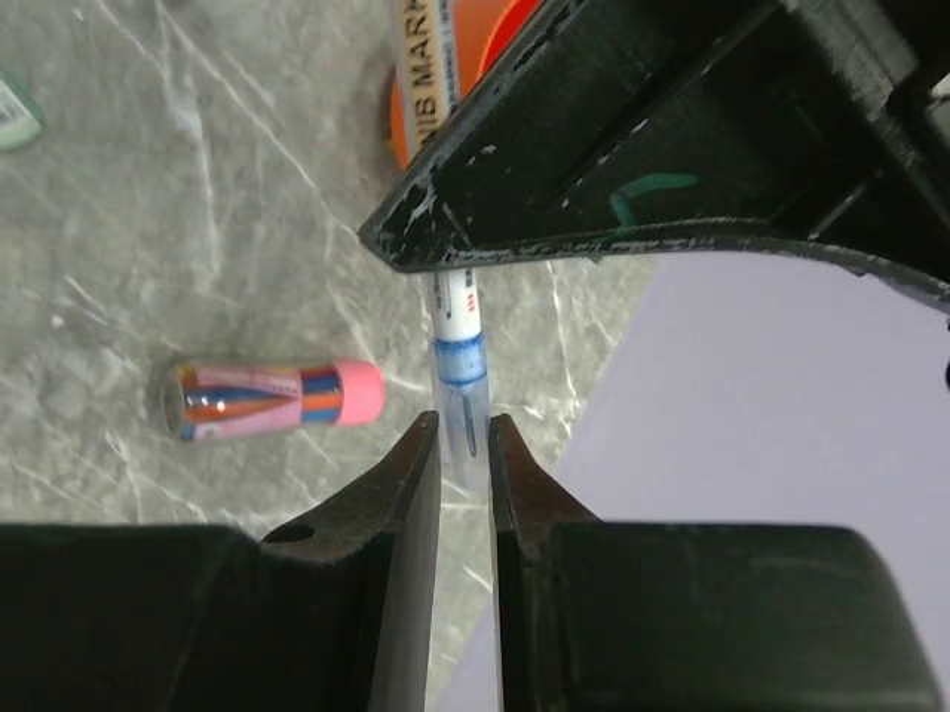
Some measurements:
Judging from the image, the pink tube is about 12.8 centimetres long.
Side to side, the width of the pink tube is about 3.7 centimetres.
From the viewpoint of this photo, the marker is 11.0 centimetres away.
